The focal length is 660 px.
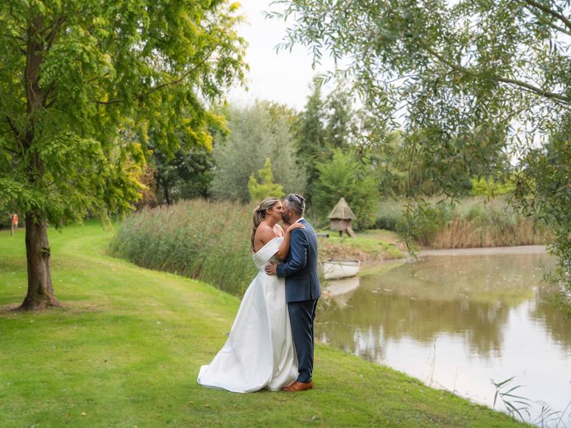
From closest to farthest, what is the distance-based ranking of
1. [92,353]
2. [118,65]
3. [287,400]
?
[287,400] < [92,353] < [118,65]

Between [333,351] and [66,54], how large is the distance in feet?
20.1

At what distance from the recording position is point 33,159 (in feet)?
34.6

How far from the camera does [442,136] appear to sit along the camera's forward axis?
562cm

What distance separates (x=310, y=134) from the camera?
4578 cm

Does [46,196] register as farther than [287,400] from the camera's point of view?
Yes

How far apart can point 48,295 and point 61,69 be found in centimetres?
422

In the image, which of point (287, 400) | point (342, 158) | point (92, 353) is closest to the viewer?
point (287, 400)

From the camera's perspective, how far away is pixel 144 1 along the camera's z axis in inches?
376

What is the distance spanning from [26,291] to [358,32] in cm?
1020

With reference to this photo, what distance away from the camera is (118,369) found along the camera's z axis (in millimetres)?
7925

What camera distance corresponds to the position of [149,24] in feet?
33.0

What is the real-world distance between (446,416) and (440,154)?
301cm

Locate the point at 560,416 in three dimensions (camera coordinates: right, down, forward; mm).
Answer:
(3623, 2675, 8635)

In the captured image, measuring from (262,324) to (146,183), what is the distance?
32878mm

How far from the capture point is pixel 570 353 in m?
12.2

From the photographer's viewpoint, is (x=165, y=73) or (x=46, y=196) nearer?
(x=46, y=196)

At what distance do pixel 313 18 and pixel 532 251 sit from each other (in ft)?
98.2

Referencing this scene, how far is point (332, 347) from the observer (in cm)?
1150

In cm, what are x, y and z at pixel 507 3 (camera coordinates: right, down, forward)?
(213, -201, 627)

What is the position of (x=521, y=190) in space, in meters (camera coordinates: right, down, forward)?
(2.24, -0.22, 6.23)

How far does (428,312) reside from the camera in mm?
16690
